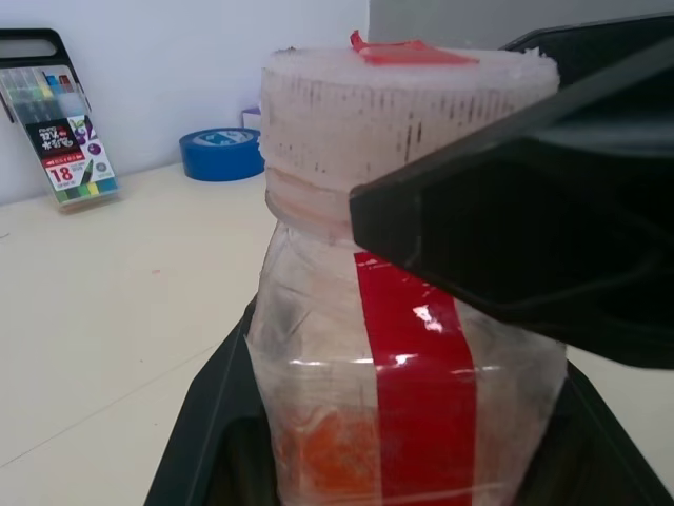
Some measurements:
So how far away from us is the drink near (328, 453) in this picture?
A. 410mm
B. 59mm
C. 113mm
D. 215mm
B
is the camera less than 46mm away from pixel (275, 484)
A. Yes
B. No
B
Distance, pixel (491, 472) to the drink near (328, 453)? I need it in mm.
24mm
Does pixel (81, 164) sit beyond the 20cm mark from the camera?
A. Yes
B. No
A
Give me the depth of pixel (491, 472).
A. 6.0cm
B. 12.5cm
A
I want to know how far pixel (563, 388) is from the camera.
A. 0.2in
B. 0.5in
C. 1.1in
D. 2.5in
D
